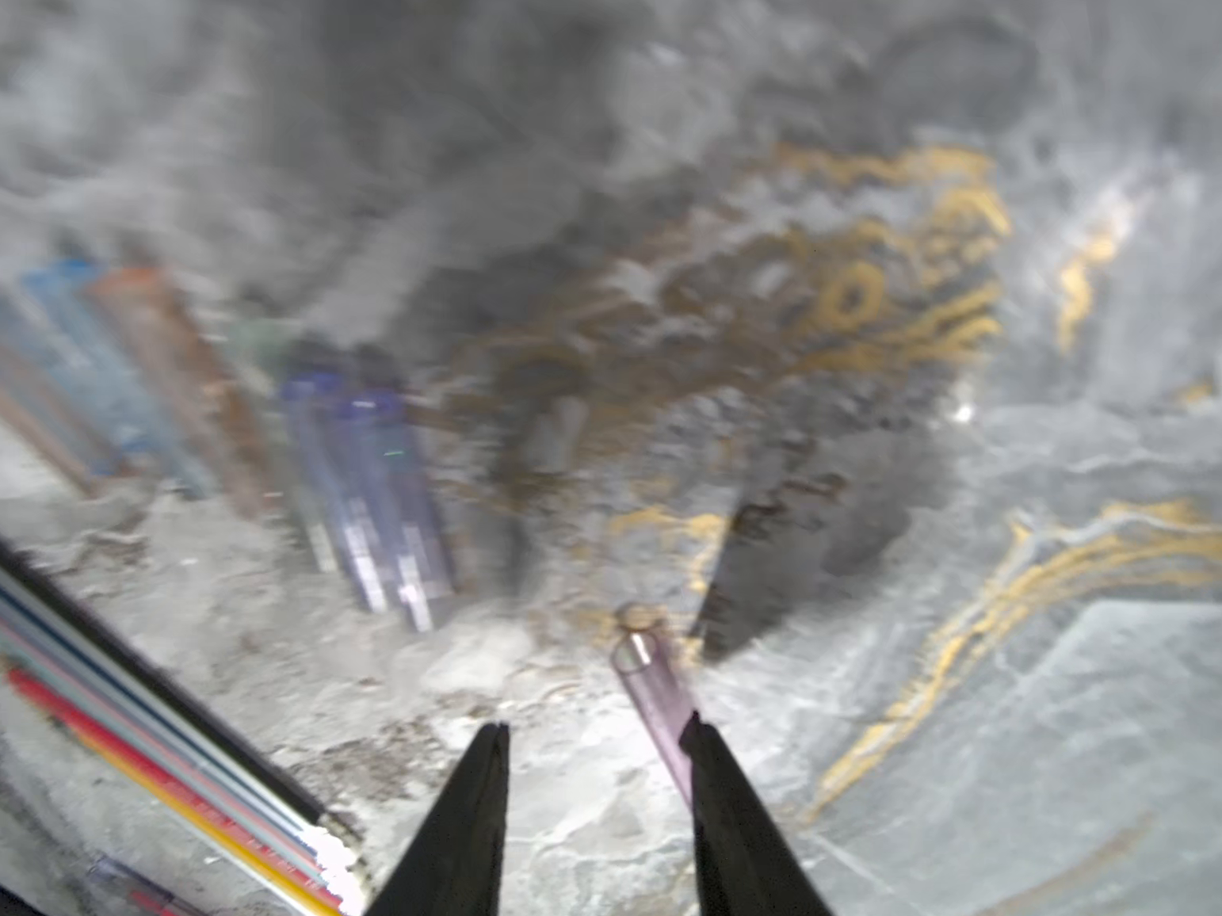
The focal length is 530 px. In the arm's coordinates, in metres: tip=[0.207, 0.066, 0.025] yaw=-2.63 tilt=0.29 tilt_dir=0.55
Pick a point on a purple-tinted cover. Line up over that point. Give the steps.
Purple-tinted cover: pixel (651, 680)
Going straight down, the gripper lands at: (634, 673)
Error right in the image ≈ 0.004 m
Error up in the image ≈ 0.000 m
Image right, in the arm's axes = (cos(yaw), sin(yaw)) = (cos(-2.63), sin(-2.63)) = (-0.872, -0.490)
Image up, in the arm's axes = (-sin(yaw), cos(yaw)) = (0.490, -0.872)
Move = error right · image right + error up · image up = 0.004 · (-0.872, -0.490) + 0.000 · (0.490, -0.872) = (-0.003, -0.002) m
Target = tip + move = (0.207, 0.066) + (-0.003, -0.002) = (0.204, 0.064) m
Distance to move = √((-0.003)² + (-0.002)²) = 0.004 m
Lined up before moving (within 0.02 m)? 0.004 < 0.02, so yes
